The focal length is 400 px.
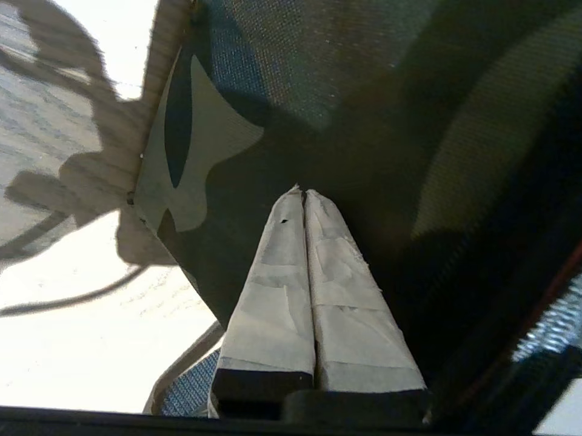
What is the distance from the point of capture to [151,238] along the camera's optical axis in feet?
0.791

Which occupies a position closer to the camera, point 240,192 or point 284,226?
point 284,226

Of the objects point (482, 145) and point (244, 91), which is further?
point (244, 91)

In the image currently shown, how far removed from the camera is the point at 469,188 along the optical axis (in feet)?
0.338

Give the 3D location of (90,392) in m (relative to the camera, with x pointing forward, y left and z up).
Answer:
(0.259, 0.137, -0.119)

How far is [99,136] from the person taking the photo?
7.65 inches

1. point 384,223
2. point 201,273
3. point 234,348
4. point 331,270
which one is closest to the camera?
point 234,348

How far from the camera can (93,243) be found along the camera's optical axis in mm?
216

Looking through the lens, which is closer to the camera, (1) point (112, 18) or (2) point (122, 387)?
(1) point (112, 18)

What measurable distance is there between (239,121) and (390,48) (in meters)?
0.069

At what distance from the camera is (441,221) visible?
0.358ft

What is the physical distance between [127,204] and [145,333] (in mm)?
102

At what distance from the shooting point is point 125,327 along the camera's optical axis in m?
0.256

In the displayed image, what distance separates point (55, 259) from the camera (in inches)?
8.06

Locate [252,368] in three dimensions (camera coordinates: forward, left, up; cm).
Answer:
(7.2, 0.7, -2.8)

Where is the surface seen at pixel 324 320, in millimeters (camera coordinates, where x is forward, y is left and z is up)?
(83, -7, -21)

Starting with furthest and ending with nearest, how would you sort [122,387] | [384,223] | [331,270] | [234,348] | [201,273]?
[122,387], [201,273], [384,223], [331,270], [234,348]

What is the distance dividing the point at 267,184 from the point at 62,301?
0.489 feet

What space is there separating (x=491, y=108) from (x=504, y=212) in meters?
0.025

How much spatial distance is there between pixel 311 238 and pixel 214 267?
0.087 m

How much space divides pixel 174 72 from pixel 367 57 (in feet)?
0.349

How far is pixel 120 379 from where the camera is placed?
273 mm

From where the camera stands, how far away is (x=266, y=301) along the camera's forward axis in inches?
3.38
